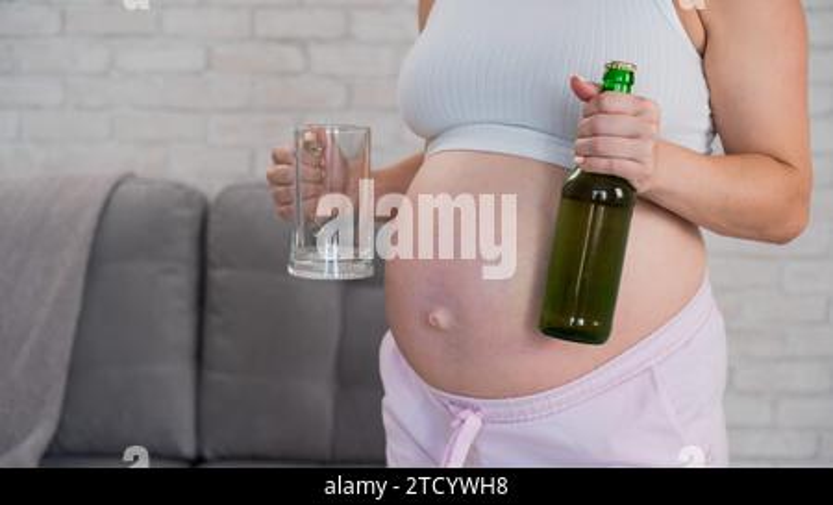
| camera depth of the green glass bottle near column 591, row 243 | 1.47 meters |
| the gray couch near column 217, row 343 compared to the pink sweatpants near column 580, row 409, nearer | the pink sweatpants |
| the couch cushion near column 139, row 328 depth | 2.54 meters |
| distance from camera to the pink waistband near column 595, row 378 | 1.53 meters |
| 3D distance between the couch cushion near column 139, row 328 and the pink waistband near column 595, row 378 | 1.18 meters |
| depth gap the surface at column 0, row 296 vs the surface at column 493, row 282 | 0.97 meters |
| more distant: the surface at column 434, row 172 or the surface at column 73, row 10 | the surface at column 73, row 10 |
